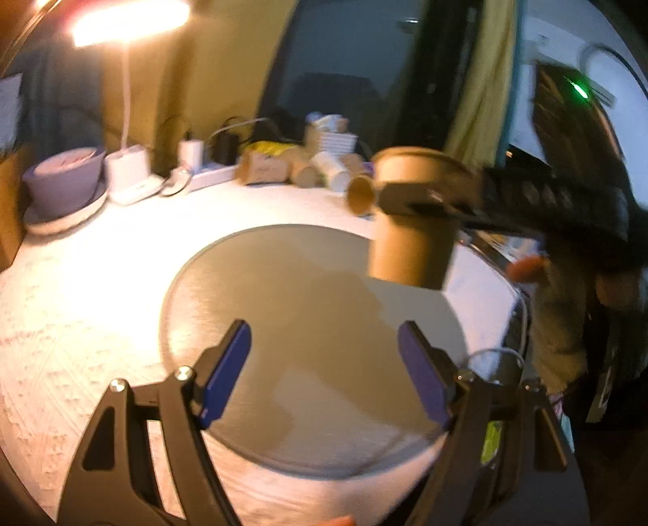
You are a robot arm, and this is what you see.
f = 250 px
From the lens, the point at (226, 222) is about 331 millimetres away.
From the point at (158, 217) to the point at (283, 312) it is 243 millimetres.
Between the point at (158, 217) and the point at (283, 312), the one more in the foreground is the point at (283, 312).
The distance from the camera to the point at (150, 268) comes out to 220 millimetres.
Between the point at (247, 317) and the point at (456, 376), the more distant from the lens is the point at (247, 317).
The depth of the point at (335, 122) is 536 millimetres.
